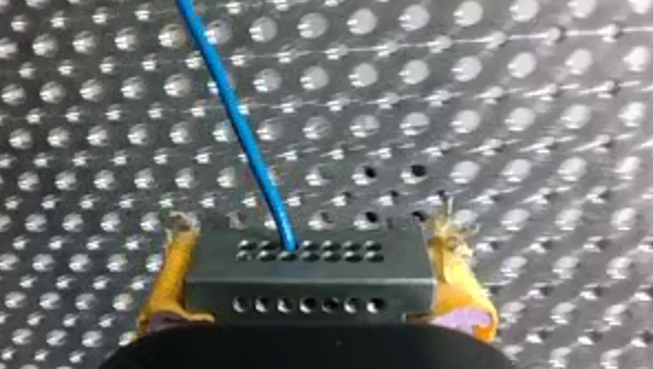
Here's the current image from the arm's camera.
**How far does the point at (221,162) lie from the point of view of this shot?**
28.4 cm

**Which one is deeper in the image, the point at (539,78) or the point at (98,272)?**
the point at (98,272)

**The point at (164,40) is less than 10 cm from camera, true? Yes or no?**
no

**Is the point at (104,288) or is the point at (362,25) the farther one from the camera?**
the point at (104,288)

**Quick check: how far is the point at (362,25) from the point at (98,272)?**
16.9 cm

**Report the depth value at the point at (113,325).**
31.7 cm

